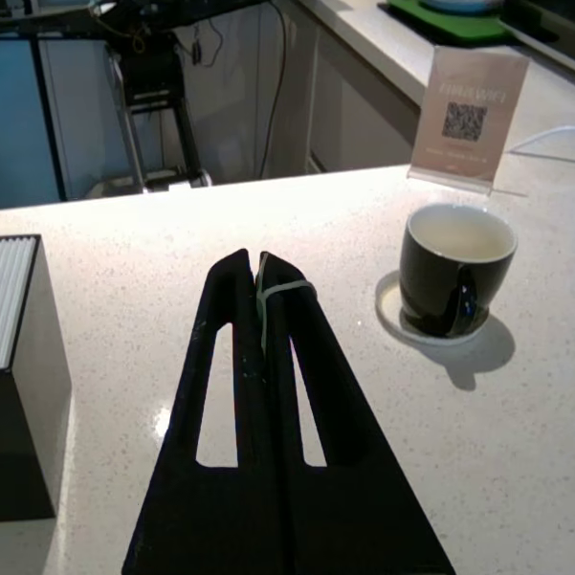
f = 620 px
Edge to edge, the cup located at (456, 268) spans 8.2 cm.
